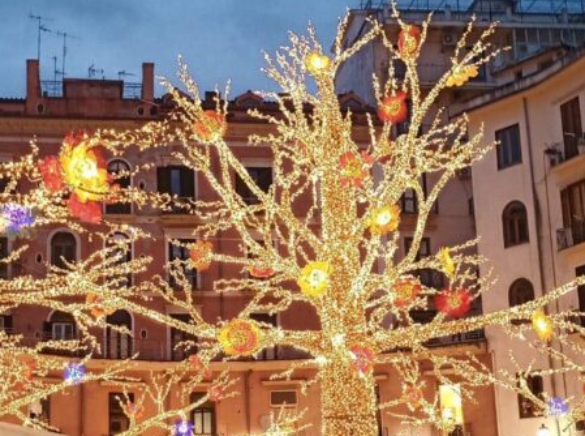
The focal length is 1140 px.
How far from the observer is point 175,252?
40.9 meters

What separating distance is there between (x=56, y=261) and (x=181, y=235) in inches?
181

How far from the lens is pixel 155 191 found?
4091cm

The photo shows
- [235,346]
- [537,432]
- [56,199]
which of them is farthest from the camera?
[537,432]

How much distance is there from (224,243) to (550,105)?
43.5 ft

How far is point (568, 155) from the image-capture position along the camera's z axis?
34.3 metres

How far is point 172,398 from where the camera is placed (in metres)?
39.8

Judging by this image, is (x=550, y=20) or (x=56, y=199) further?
(x=550, y=20)

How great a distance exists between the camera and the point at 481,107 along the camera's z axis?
37933 millimetres

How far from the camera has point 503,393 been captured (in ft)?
117

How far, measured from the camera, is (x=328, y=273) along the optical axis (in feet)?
65.2

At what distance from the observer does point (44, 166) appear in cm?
1350

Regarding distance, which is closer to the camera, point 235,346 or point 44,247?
point 235,346

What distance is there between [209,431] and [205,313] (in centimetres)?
414

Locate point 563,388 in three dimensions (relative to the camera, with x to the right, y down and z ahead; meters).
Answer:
(7.96, 5.00, 33.64)

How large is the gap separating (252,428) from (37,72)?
14.8 metres

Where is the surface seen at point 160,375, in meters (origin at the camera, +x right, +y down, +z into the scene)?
(-4.53, 5.41, 38.88)

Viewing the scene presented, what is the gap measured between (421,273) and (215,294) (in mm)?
7478

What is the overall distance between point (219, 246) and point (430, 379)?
914 cm

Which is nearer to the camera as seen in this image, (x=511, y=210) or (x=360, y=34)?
(x=511, y=210)

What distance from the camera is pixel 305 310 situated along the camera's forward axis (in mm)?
41943

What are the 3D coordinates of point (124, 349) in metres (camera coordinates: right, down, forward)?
(-5.81, 4.53, 39.01)

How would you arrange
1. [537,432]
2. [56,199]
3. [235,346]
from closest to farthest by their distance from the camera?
1. [56,199]
2. [235,346]
3. [537,432]
